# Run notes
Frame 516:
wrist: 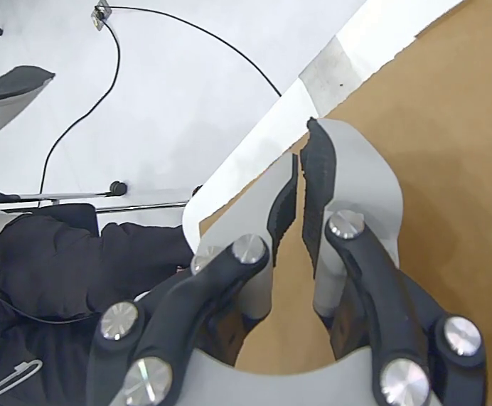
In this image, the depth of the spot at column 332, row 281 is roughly 91 millimeters.
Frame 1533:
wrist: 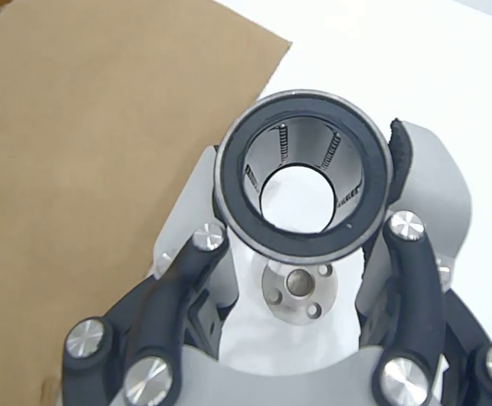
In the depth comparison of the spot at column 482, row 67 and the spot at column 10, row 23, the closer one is the spot at column 10, row 23.
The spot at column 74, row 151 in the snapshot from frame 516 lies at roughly 1636 millimeters from the camera.
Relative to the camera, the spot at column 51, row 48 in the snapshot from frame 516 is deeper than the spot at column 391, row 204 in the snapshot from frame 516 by 1689 millimeters.
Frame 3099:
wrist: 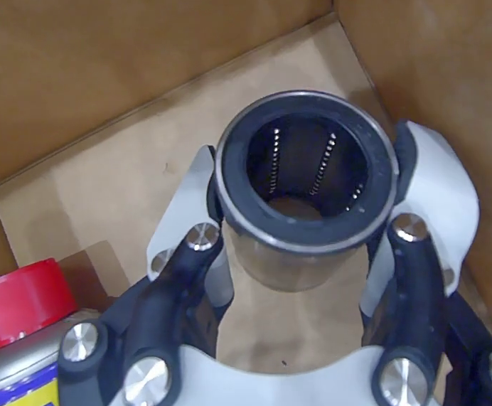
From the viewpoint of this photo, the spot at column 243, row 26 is 139 millimeters away.
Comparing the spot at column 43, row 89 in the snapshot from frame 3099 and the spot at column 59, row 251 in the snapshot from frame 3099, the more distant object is the spot at column 59, row 251 in the snapshot from frame 3099.
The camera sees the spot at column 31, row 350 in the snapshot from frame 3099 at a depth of 143 millimeters.
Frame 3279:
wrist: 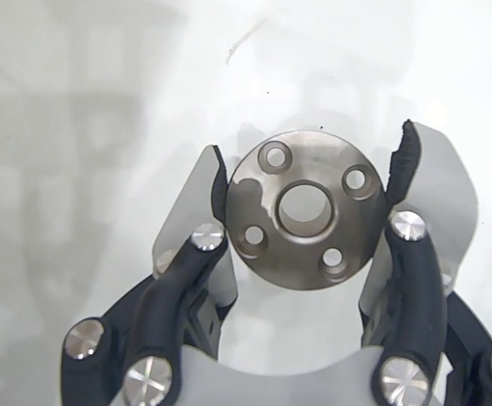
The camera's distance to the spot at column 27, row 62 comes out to 166 millimeters.
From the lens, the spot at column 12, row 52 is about 166 millimeters away.
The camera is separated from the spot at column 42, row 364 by 190 millimeters.
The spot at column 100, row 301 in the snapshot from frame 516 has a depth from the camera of 686 millimeters.
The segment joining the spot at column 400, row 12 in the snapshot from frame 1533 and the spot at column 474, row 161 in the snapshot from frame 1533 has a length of 180 millimeters.
